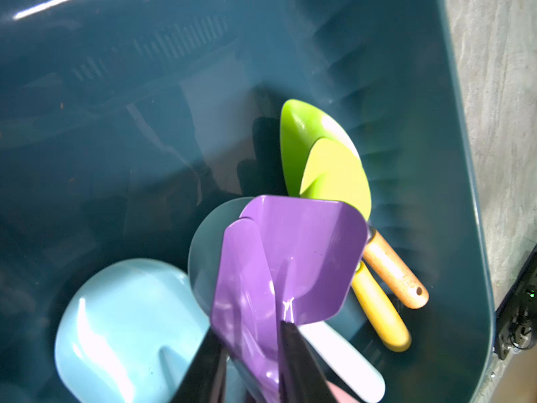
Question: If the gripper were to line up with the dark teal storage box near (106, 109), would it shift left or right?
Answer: left

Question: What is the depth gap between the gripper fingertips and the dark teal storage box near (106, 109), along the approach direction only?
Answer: approx. 5cm

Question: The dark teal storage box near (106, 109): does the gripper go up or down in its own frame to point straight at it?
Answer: up

